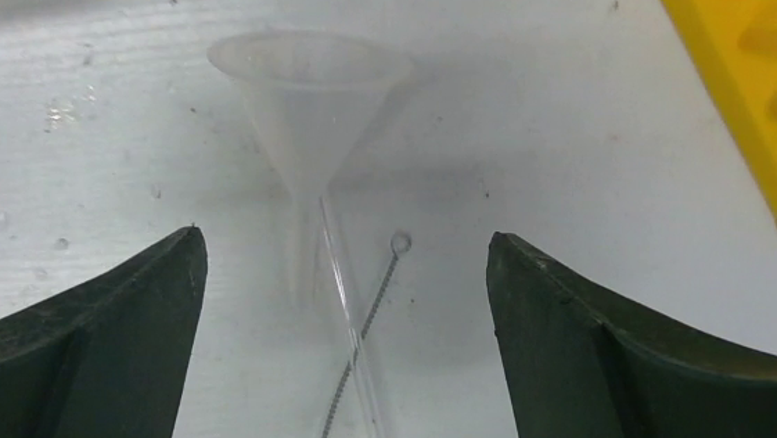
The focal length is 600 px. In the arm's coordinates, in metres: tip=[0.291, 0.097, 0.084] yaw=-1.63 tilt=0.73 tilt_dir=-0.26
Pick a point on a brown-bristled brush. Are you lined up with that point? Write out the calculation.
Brown-bristled brush: pixel (333, 409)
Going straight down, the gripper lands at: (311, 181)
Error right in the picture ~ 0.008 m
Error up in the picture ~ -0.094 m
Picture right, in the arm's axes = (cos(yaw), sin(yaw)) = (cos(-1.63), sin(-1.63)) = (-0.059, -0.998)
Picture up, in the arm's axes = (-sin(yaw), cos(yaw)) = (0.998, -0.059)
Move = error right * picture right + error up * picture up = 0.008 * (-0.059, -0.998) + (-0.094) * (0.998, -0.059) = (-0.094, -0.002) m
Goal = tip + move = (0.291, 0.097) + (-0.094, -0.002) = (0.197, 0.095) m
Length of the move = sqrt((-0.094)**2 + (-0.002)**2) = 0.094 m
Lined up (within 0.02 m)? 0.094 >= 0.02, so no
